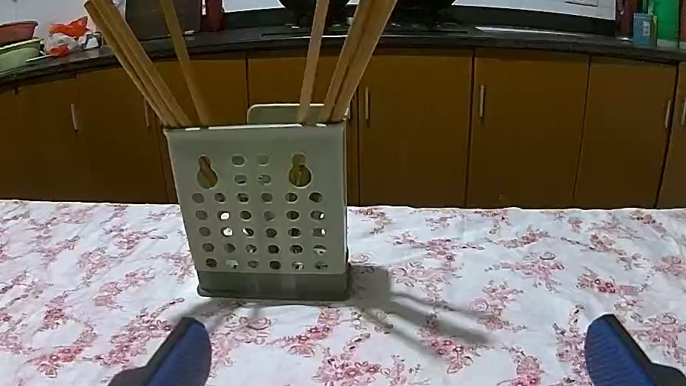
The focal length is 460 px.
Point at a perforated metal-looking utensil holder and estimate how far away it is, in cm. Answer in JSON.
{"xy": [259, 189], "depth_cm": 32.0}
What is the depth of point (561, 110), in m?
1.52
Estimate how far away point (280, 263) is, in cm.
34.8
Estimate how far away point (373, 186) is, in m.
1.63
